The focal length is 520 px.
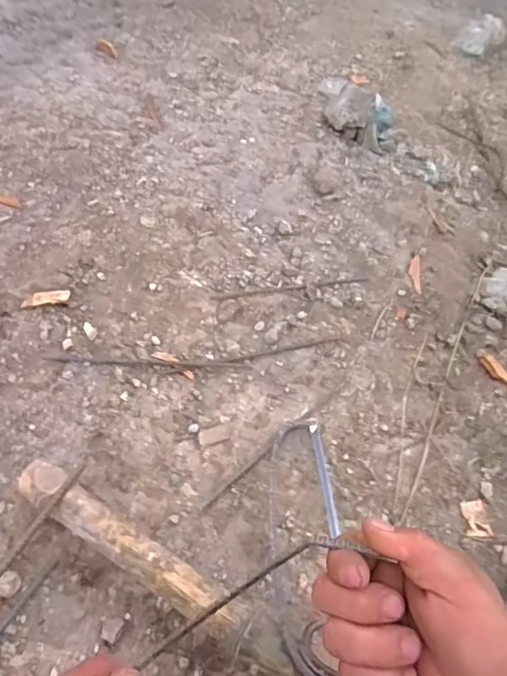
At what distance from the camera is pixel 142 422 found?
76.1 centimetres

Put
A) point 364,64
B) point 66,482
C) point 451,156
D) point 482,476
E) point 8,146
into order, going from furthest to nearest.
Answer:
point 364,64 > point 451,156 > point 8,146 > point 482,476 > point 66,482

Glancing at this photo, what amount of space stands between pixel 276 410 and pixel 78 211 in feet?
1.794

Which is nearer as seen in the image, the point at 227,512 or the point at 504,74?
the point at 227,512

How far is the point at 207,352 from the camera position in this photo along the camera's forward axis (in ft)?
2.807

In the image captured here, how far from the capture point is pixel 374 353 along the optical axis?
905 mm

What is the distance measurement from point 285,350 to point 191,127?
647 mm

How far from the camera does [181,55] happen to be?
4.743ft

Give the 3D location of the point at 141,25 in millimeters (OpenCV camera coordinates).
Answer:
(-332, -924, 1536)

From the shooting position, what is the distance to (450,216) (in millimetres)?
1168

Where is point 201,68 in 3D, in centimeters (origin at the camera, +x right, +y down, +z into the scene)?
(-14.1, -73.4, 141.3)

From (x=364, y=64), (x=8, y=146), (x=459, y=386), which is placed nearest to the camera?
(x=459, y=386)

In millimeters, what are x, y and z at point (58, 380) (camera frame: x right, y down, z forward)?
(-287, 63, 764)

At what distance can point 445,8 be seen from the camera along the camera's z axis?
177.2cm

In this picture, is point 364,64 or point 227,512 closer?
point 227,512

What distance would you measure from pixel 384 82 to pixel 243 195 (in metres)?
0.699

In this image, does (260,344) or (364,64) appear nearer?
(260,344)

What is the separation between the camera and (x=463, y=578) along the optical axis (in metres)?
0.266

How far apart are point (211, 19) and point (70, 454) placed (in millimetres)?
1450

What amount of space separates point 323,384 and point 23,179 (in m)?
0.721

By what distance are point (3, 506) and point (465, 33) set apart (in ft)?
5.914

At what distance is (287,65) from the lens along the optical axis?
1.444 m

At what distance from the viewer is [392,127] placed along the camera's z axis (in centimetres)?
135.3
